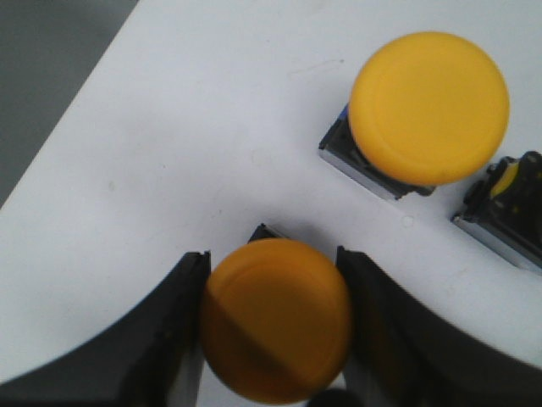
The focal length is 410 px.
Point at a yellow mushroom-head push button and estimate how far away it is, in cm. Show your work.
Location: (275, 331)
Endpoints: (200, 320), (351, 320)
Size in the image = 351 − 200 = 151 px
Real size ≈ 3.6 cm
Distance from the camera = focal length × real size / size in the image = 410 × 3.6 / 151 = 9.8 cm
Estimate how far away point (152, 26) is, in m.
0.184
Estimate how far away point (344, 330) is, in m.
0.098
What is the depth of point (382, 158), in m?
0.103
